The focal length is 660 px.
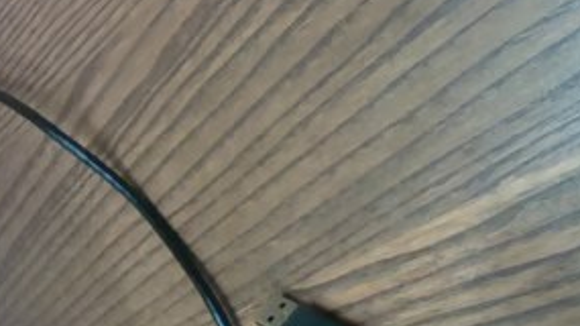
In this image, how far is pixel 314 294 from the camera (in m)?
0.220

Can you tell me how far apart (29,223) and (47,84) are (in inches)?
2.65

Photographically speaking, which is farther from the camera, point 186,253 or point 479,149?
point 186,253

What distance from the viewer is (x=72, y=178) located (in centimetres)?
30.9

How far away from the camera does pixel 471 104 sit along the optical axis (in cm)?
17.8

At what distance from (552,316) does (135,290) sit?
0.179m

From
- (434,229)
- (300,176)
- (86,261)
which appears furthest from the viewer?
(86,261)

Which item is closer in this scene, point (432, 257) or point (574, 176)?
point (574, 176)

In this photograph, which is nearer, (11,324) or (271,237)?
(271,237)

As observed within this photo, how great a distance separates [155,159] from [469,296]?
140mm

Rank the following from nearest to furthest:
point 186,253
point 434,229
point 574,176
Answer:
point 574,176 < point 434,229 < point 186,253

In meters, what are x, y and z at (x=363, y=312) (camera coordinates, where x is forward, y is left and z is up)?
(0.206, -0.023, -0.047)

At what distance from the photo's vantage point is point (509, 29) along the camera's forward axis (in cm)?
16.9

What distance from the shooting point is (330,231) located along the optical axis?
21.4cm

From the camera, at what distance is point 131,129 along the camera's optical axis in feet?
0.915

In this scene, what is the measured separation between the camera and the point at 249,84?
234 mm

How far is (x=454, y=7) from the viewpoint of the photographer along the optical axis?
0.180 m

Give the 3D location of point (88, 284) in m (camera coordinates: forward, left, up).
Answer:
(0.307, 0.086, -0.054)

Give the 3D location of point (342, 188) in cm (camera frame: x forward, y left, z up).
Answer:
(21.0, -1.7, -0.8)

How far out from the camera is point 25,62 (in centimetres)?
32.5

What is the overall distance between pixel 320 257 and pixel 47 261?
164mm

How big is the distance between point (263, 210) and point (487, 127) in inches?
3.49

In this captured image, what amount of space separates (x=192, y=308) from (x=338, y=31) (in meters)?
0.123
